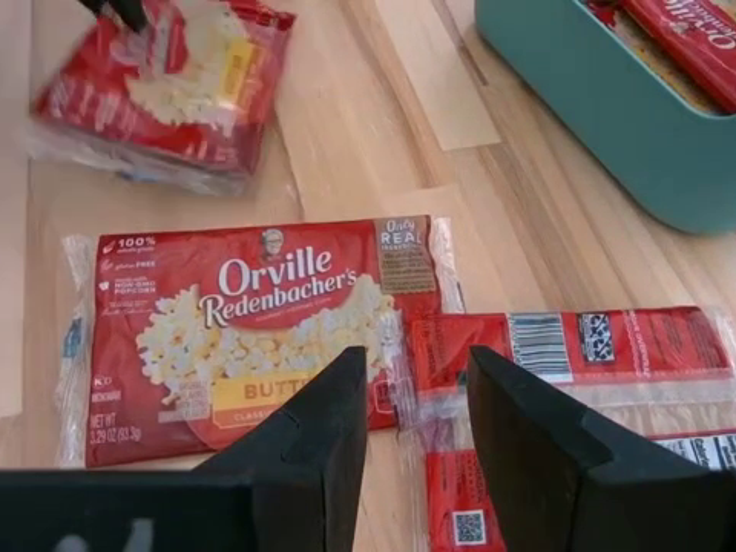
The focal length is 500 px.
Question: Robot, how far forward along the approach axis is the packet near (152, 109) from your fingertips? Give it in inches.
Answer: 7.0 in

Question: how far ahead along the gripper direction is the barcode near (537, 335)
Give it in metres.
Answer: 0.114 m

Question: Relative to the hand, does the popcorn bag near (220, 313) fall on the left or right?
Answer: Left

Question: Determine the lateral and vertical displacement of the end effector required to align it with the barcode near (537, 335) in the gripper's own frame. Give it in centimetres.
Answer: Right by 6.6 cm / down by 5.1 cm

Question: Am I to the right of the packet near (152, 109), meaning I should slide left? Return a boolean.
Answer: True

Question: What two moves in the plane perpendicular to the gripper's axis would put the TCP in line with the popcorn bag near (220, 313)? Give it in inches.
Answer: Left by 3.2 in / down by 1.5 in

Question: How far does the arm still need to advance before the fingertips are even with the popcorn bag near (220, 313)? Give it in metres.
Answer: 0.109 m

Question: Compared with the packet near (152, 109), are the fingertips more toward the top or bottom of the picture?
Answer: Bottom

